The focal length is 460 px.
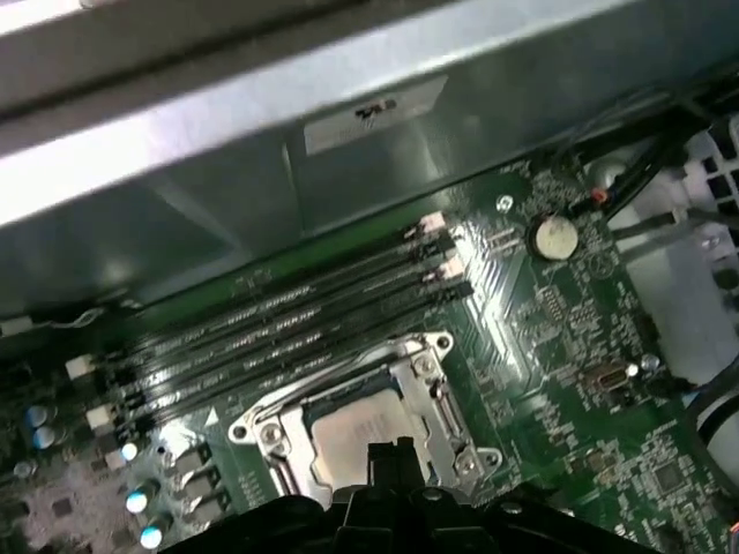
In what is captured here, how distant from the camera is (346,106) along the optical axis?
5.4 centimetres

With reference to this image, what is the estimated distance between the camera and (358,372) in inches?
7.67

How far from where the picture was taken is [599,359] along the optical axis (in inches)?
8.30

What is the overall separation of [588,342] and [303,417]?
0.438 ft

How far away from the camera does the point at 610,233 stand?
21.6cm

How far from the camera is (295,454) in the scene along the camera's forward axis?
18.7 cm

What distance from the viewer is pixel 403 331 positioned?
20.1cm

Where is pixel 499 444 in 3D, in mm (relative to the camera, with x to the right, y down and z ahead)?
(59, 73, 203)

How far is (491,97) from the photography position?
4.38 inches

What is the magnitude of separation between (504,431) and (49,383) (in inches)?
7.59

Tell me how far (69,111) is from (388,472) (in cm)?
11.5

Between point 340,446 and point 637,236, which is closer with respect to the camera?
point 340,446

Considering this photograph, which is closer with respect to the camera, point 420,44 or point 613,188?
point 420,44

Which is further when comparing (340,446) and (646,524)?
(646,524)

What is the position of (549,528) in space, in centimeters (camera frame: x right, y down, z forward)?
(3.8, 5.1, 9.5)

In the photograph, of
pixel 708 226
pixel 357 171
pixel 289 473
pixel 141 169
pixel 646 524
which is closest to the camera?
pixel 141 169

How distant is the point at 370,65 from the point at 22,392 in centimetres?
20.3

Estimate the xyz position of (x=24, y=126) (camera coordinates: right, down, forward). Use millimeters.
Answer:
(-36, -16, 48)

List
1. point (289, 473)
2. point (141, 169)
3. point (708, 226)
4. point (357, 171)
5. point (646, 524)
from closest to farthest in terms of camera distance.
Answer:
point (141, 169) → point (357, 171) → point (289, 473) → point (646, 524) → point (708, 226)

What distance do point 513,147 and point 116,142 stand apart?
6.66 inches

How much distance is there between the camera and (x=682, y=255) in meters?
0.235

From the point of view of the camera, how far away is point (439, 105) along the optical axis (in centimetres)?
10.2

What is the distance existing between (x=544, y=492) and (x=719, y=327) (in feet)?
0.429
